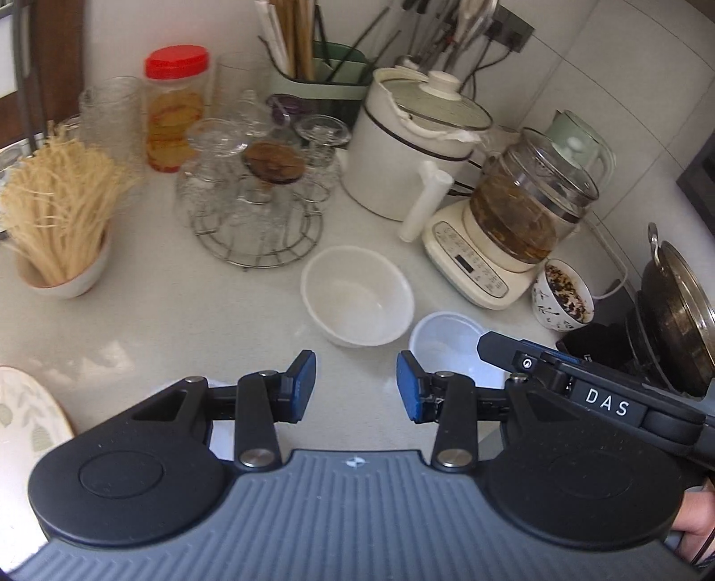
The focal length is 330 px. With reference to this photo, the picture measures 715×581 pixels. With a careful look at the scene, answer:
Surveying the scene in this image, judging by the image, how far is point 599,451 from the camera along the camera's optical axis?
0.168 ft

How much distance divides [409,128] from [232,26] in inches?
12.18

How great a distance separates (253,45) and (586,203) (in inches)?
20.91

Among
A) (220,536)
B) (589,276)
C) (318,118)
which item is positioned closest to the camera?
(220,536)

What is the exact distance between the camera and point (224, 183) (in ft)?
0.982

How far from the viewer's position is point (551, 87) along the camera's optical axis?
30.33 inches

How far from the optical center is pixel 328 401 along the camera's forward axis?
0.312m

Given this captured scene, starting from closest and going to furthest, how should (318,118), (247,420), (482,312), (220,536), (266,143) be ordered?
(220,536) → (247,420) → (266,143) → (318,118) → (482,312)

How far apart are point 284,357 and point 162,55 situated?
0.410 m

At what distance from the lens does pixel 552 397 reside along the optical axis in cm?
8.2

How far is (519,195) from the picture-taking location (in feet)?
1.294

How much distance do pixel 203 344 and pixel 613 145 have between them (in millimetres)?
1044

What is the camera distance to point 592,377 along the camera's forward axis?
121mm

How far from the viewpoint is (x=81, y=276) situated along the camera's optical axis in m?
0.226

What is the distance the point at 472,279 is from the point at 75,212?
0.472 m

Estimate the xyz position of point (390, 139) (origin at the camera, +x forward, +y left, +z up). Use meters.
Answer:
(0.395, -0.041, 0.180)

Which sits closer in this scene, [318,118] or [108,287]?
[108,287]

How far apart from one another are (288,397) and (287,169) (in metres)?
0.237

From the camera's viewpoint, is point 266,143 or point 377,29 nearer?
point 266,143

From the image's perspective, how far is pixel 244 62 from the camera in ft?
1.245

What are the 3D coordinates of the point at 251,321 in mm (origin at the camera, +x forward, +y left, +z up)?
(334, 110, -42)

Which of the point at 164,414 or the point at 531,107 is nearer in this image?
the point at 164,414

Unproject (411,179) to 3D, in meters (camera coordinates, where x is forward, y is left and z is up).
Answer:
(0.425, -0.071, 0.134)
